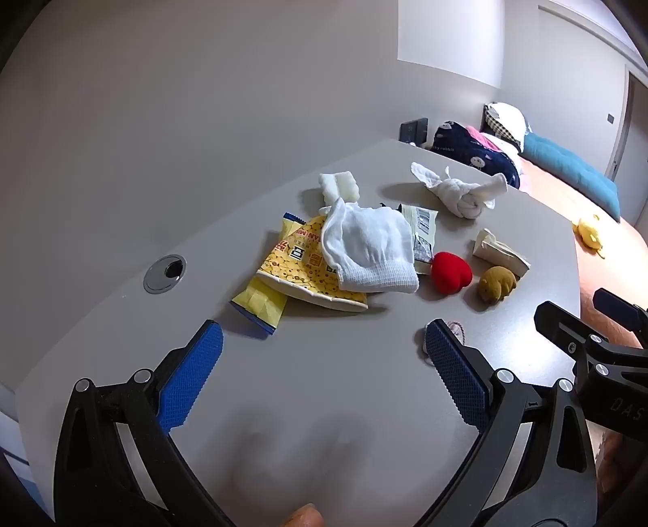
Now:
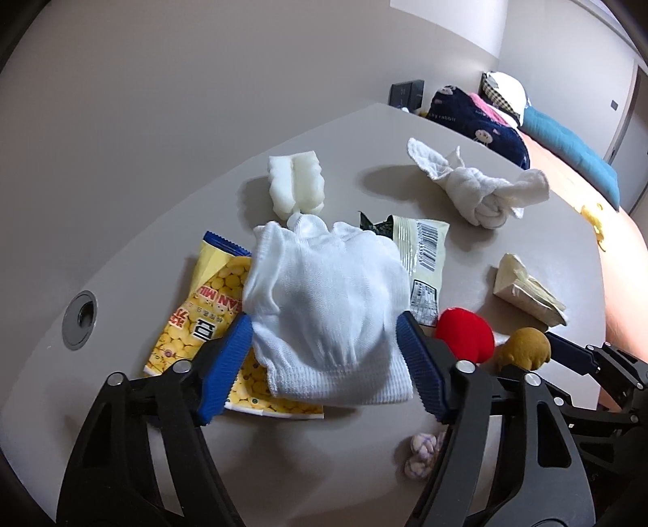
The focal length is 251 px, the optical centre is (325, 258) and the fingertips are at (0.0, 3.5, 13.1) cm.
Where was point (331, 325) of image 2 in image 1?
[372, 240]
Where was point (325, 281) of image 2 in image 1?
[367, 222]
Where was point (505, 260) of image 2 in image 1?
[480, 234]
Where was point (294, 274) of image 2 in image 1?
[350, 220]
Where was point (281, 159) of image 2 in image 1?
[328, 175]
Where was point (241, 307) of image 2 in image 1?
[320, 239]
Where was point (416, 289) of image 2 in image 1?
[417, 240]
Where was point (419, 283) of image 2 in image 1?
[418, 237]
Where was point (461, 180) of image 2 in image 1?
[447, 186]
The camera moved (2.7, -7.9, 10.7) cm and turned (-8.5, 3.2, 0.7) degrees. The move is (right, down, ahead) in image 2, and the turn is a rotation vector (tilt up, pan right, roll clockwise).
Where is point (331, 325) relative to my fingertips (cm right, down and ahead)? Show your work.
Match in image 1: (372, 240)
Lens distortion: small
Without the rotation = (372, 240) rotated by (8.5, -3.2, -0.7) degrees = (358, 202)
Disparity in y = 202 - 325 = -123 px
Pixels from centre = 202 - 258 = -56 px
Depth = (focal length * move down - pixels from centre * move ahead) / disparity = (251 * (-7.9) - (-56) * 10.7) / (-123) = (-1982.9 - (-599.2)) / (-123) = -1383.7 / (-123) = 11.2 cm
Right of the camera = (x - centre x) * depth / focal length = (331 - 325) * 11.2 / 251 = 0.3 cm
Down from the camera = (y - centre y) * depth / focal length = (325 - 258) * 11.2 / 251 = 3.0 cm
Offset = (right, down, depth) - fingertips = (0.3, 3.0, 11.2) - (0.0, 3.5, 13.1) = (0.3, -0.5, -1.9) cm
Between the fingers? yes
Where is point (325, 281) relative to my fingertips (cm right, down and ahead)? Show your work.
Match in image 1: (367, 222)
Lens distortion: small
Without the rotation = (367, 222) rotated by (8.5, -3.2, -0.7) degrees = (353, 183)
Disparity in y = 183 - 281 = -98 px
Pixels from centre = 183 - 258 = -75 px
Depth = (focal length * move down - pixels from centre * move ahead) / disparity = (251 * (-7.9) - (-75) * 10.7) / (-98) = (-1982.9 - (-802.5)) / (-98) = -1180.4 / (-98) = 12.0 cm
Right of the camera = (x - centre x) * depth / focal length = (325 - 325) * 12.0 / 251 = 0.0 cm
Down from the camera = (y - centre y) * depth / focal length = (281 - 258) * 12.0 / 251 = 1.1 cm
Offset = (right, down, depth) - fingertips = (0.0, 1.1, 12.0) - (0.0, 3.5, 13.1) = (0.0, -2.4, -1.1) cm
Between the fingers? no
